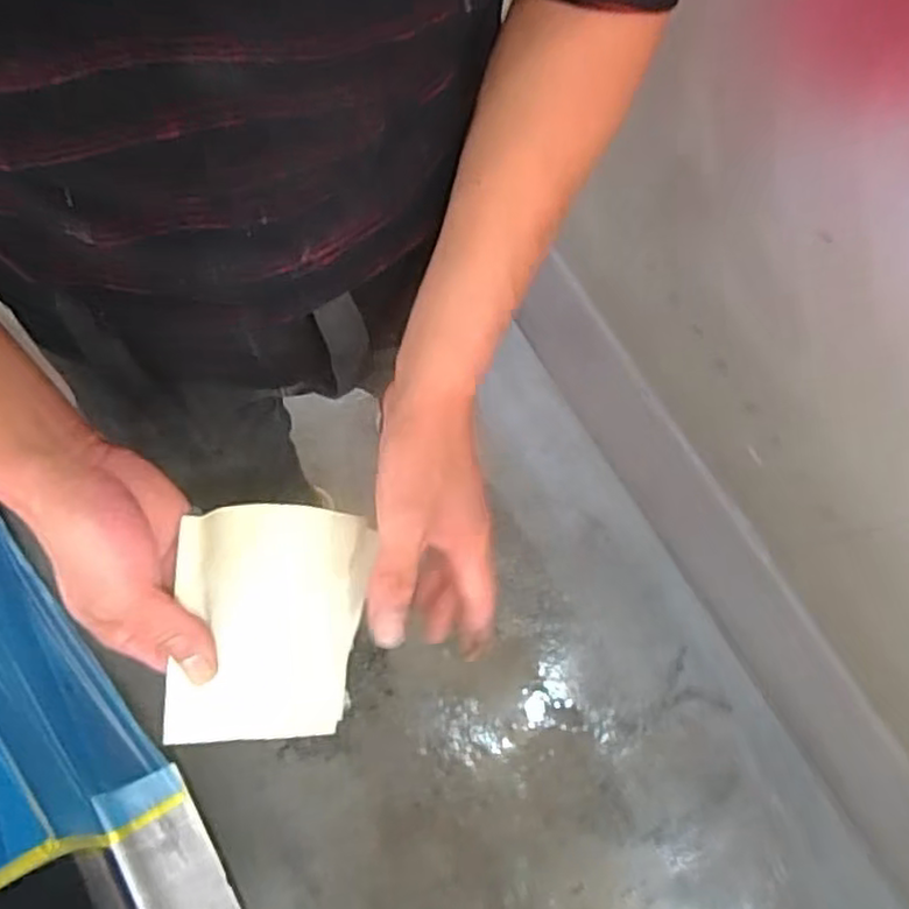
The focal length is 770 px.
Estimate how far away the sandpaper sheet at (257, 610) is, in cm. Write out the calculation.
Edges: (269, 504), (269, 741)
True span: about 13.3 cm
Span in the image = 741 - 504 = 237 px
Depth = focal length * true span / span in the image = 770 * 13.3 / 237 = 43.2 cm
